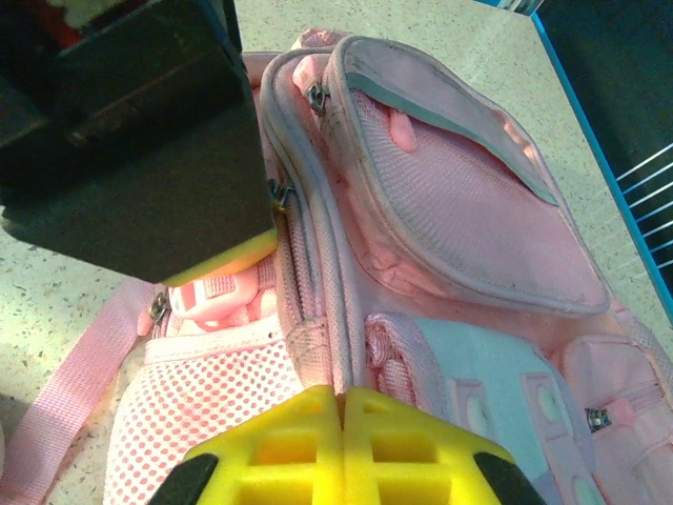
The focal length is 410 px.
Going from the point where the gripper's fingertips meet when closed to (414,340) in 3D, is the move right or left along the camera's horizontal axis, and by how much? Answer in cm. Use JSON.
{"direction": "right", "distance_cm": 2.0}

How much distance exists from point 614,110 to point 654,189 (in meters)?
0.113

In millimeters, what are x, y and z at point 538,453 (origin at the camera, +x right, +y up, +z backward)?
(70, -69, -143)

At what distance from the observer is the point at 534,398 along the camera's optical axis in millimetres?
154

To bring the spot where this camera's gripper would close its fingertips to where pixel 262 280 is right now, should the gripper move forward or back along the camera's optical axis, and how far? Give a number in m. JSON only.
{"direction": "forward", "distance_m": 0.038}

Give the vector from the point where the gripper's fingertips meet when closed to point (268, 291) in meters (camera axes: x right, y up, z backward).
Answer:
(-0.024, 0.023, -0.039)

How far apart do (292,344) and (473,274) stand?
0.273 ft

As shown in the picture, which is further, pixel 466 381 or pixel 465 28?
pixel 465 28

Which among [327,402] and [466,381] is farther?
[466,381]

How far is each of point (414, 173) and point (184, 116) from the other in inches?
4.45

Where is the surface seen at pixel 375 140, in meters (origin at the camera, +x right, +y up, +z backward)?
(0.014, 0.044, -0.157)

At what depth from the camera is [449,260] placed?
149 millimetres

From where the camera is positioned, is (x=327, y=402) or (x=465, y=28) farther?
(x=465, y=28)

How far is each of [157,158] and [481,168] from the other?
182 millimetres

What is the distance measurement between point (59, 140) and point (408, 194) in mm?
113

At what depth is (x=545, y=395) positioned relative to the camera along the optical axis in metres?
0.160

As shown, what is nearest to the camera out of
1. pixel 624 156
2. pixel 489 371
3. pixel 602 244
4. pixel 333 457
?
pixel 333 457

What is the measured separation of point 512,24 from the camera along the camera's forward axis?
0.533 meters

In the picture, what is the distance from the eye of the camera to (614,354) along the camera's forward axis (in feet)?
0.737

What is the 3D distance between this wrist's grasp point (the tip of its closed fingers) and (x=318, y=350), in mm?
15

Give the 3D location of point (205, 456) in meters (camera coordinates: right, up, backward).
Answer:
(-0.020, -0.031, -0.063)

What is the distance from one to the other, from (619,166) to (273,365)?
1.674 feet

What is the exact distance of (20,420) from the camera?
0.663ft

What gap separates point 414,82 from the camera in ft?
0.653

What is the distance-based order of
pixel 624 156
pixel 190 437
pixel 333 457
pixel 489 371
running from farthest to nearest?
pixel 624 156 > pixel 489 371 > pixel 190 437 > pixel 333 457

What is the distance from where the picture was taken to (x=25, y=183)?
0.069 metres

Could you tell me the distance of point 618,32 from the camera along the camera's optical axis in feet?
1.588
